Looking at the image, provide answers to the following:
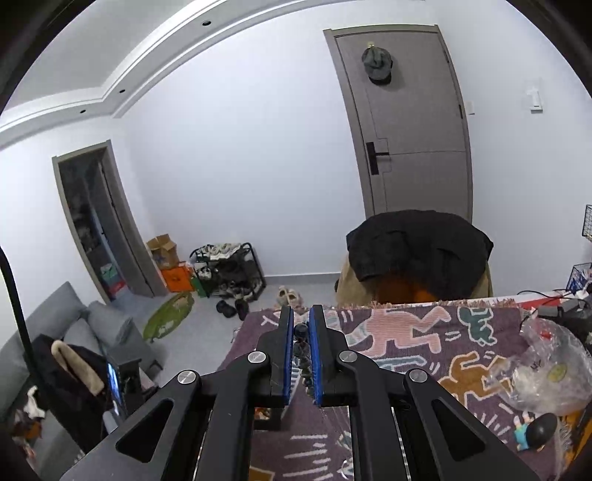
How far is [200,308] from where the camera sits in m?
2.11

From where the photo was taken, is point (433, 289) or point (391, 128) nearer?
point (433, 289)

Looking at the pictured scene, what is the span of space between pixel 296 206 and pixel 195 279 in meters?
1.33

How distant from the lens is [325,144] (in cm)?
149.6

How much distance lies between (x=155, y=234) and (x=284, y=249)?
5.377 ft

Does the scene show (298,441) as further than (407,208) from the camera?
No

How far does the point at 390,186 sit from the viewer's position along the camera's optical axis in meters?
1.51

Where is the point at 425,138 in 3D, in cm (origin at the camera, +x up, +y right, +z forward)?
(81.1, 88.1, 127.3)

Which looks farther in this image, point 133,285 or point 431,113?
point 133,285

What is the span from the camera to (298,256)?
78.98 inches

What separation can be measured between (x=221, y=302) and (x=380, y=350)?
175.7cm

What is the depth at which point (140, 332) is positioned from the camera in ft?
6.20

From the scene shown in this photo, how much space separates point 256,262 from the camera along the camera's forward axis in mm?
2106

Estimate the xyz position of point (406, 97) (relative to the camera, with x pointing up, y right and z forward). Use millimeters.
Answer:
(1074, 732, 1163)

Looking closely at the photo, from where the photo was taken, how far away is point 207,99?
147.1 cm

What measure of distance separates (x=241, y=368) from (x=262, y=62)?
1.92m

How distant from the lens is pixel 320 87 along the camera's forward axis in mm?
1289

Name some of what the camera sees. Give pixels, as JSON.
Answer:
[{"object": "dark bead strand", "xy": [300, 333]}]
